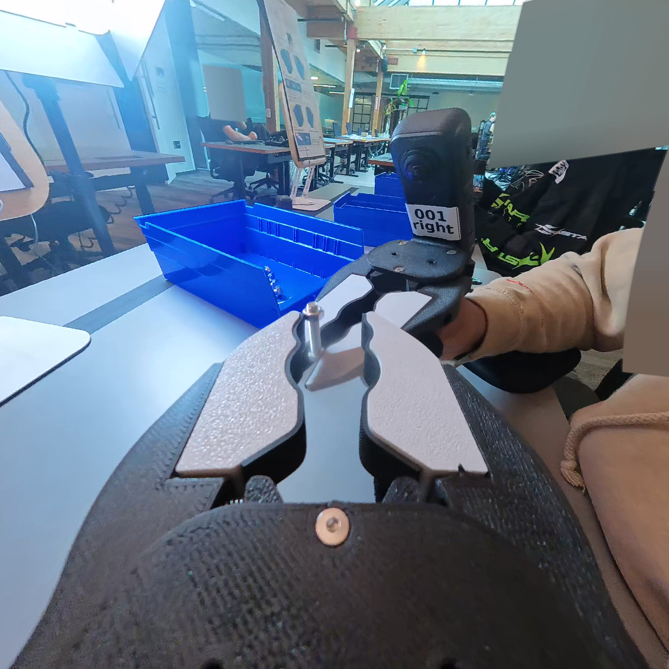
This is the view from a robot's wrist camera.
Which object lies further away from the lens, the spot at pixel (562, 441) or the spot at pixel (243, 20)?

The spot at pixel (243, 20).

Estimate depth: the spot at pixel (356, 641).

1.5 in.

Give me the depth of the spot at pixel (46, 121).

111.1 in.

